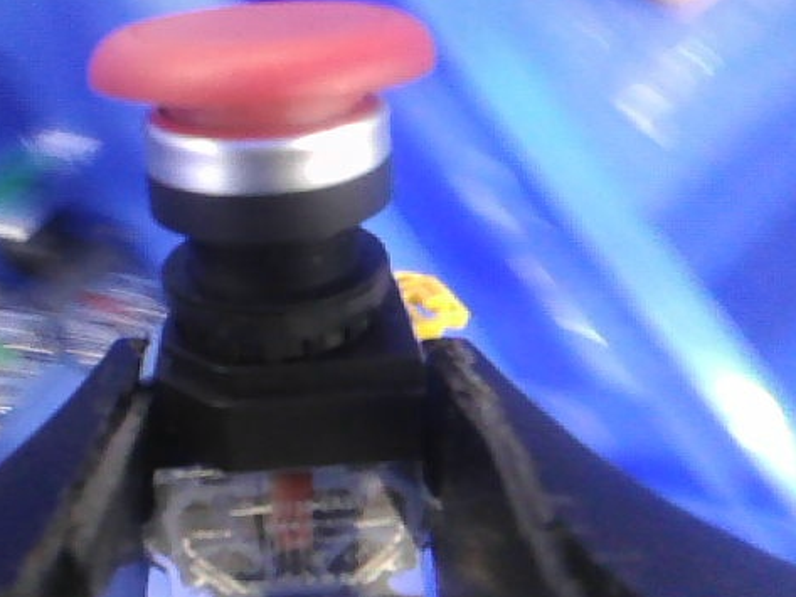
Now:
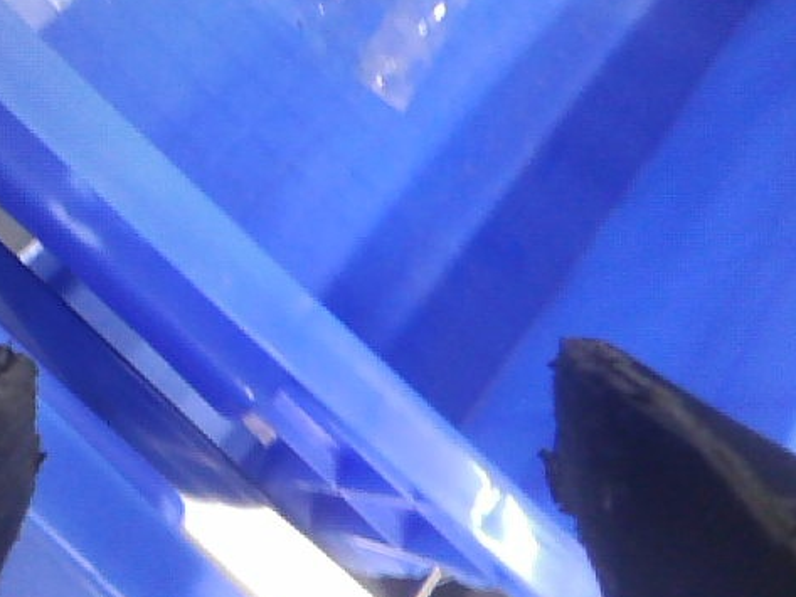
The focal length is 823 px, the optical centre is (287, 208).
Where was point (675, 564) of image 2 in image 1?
on the gripper
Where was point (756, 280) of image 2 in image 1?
out of view
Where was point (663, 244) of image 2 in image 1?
out of view
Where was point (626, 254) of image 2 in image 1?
out of view
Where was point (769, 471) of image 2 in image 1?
on the gripper
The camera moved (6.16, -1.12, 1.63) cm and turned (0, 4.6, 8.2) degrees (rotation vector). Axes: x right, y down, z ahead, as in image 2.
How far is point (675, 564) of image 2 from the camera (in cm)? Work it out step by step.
In image 1: it moves with the camera, so can't triangulate
Estimated depth ≈ 8.3 cm
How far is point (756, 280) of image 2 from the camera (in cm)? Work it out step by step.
In image 1: out of view, so can't triangulate
Estimated depth ≈ 26.4 cm
